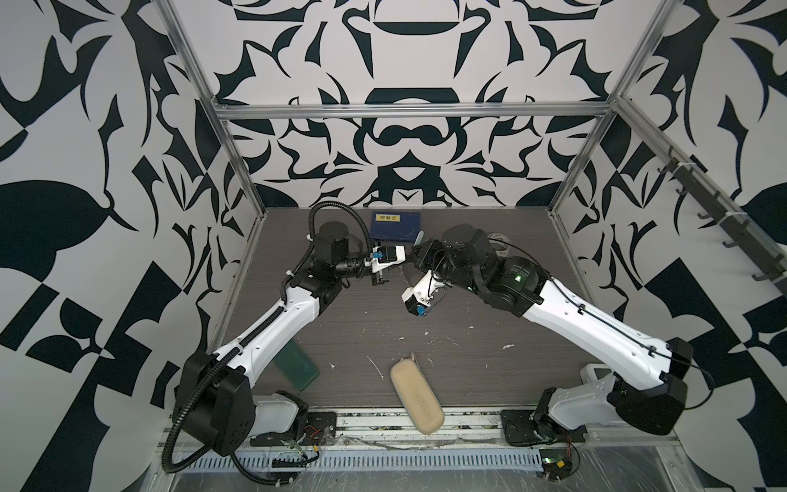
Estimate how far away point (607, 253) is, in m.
0.97
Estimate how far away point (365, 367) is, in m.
0.85
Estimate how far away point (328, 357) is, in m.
0.87
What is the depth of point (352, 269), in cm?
64.7
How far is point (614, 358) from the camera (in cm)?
42.8
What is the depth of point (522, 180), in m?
1.18
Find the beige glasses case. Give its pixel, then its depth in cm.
(417, 395), 76.6 cm
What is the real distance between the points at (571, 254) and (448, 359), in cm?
64.9
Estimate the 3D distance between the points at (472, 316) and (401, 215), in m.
0.47
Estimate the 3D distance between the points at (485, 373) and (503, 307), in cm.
46.4
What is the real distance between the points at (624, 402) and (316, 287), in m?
0.52
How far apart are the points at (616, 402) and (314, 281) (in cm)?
52.8
